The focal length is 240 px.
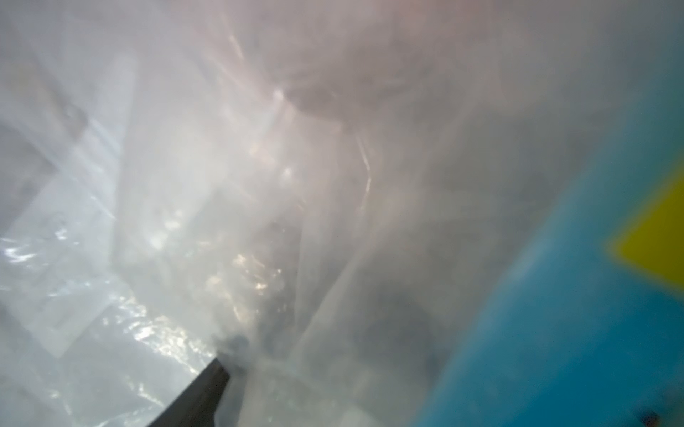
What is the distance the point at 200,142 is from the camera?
94mm

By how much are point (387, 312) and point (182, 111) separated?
114 mm

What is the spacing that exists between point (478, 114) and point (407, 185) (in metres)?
0.039

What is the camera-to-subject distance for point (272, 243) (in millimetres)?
102

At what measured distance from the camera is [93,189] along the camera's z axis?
0.322ft

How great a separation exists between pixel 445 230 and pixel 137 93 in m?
0.134

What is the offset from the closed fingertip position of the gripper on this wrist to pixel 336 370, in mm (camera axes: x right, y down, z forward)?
(-1, 17, 14)

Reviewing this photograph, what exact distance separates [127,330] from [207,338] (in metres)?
0.035

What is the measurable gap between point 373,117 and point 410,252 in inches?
2.14

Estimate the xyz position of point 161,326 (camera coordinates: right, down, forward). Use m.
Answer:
(-0.078, 0.048, 0.107)

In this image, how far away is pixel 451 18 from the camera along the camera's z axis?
9.3 cm

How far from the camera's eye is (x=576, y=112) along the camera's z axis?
3.81 inches

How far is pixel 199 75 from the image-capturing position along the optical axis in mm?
92

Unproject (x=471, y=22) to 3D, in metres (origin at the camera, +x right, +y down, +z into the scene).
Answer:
(0.053, -0.069, 0.093)

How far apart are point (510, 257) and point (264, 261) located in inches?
4.17

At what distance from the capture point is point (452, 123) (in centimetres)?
9.7

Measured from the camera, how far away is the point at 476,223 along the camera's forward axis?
10.1 cm

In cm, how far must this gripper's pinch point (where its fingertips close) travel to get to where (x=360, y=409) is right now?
4.0

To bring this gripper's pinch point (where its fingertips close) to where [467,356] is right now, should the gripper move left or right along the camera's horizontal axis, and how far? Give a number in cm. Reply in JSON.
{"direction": "right", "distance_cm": 5.8}

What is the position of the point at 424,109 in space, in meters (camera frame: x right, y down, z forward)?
(0.035, -0.038, 0.096)

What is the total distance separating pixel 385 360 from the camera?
109 millimetres

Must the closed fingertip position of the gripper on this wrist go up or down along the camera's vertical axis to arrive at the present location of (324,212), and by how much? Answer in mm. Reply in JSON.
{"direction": "up", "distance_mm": 51}
